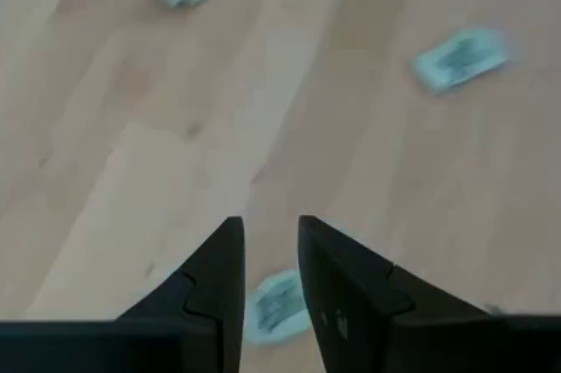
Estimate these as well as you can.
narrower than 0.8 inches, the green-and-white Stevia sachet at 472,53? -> no
